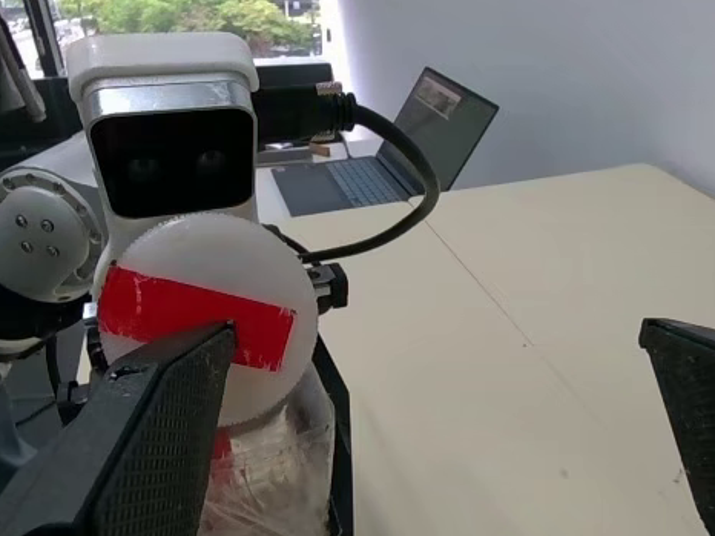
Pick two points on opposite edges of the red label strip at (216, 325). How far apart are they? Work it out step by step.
Actual span ≈ 3.9 cm
Opposite edges: (100, 297), (286, 342)
Span in the image = √((286 - 100)² + (342 - 297)²) = 191 px
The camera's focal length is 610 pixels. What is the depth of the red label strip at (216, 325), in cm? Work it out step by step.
Depth = focal length × actual span / span in the image = 610 × 3.9 / 191 = 12.5 cm
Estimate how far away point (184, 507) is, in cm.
8.0
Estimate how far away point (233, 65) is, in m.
0.154
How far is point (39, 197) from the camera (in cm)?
24.4
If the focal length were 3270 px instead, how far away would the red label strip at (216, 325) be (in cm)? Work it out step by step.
Depth = focal length × actual span / span in the image = 3270 × 3.9 / 191 = 66.8 cm
